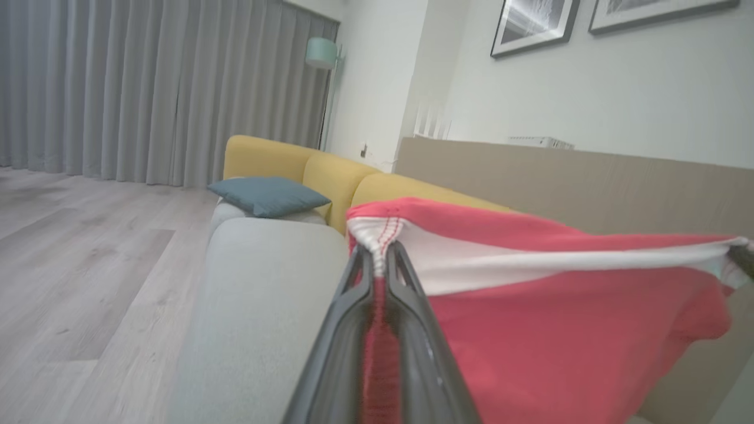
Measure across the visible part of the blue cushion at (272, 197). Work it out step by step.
True size ~ 54.1 cm
Edges: (222, 197), (327, 197)
Apparent size = 327 - 222 = 105 px
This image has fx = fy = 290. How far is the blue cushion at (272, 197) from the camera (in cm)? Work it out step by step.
Distance from the camera = focal length * true size / apparent size = 290 * 54.1 / 105 = 149.4 cm
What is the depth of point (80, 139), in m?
2.587
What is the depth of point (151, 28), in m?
2.554
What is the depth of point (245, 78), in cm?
300.7
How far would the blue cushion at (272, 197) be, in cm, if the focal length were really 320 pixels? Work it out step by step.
Distance from the camera = focal length * true size / apparent size = 320 * 54.1 / 105 = 164.9 cm
